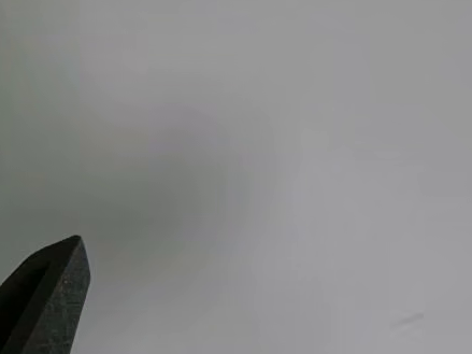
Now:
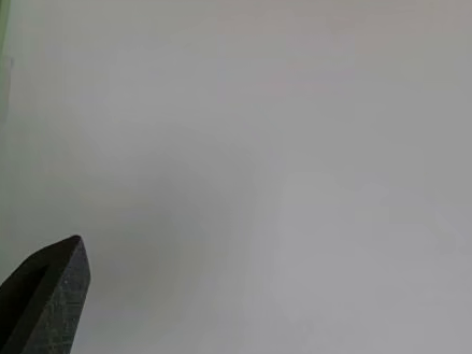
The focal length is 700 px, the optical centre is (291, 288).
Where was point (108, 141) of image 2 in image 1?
[103, 63]
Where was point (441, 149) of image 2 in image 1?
[461, 80]
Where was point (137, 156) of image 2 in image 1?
[135, 81]
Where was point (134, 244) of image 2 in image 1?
[132, 176]
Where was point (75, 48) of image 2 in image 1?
out of view
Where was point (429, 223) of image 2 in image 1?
[445, 160]
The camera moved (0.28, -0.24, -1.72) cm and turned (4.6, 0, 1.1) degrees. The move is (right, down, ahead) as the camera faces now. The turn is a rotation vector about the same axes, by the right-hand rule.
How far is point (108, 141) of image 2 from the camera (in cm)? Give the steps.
Same point in image 1: (103, 63)
Lens distortion: small
With the camera's turn undone = (103, 63) rotated by (-4.6, 0, -1.1) degrees = (103, 127)
Parallax in y = 127 - 141 = -14 px
Pixels from centre = 127 - 288 = -161 px
Depth = (focal length · move down - pixels from centre · move ahead) / parallax = (700 · (-0.24) - (-161) · (-1.72)) / (-14) = (-168 - 276.92) / (-14) = -444.92 / (-14) = 31.8 cm
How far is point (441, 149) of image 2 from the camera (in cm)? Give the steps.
Same point in image 1: (461, 80)
Lens distortion: small
With the camera's turn undone = (461, 80) rotated by (-4.6, 0, -1.1) degrees = (454, 137)
Parallax in x = 454 - 441 = 13 px
Pixels from centre = 454 - 291 = 163 px
Depth = (focal length · move right - pixels from centre · move ahead) / parallax = (700 · 0.28 - 163 · (-1.72)) / 13 = (196 - (-280.36)) / 13 = 476.36 / 13 = 36.6 cm
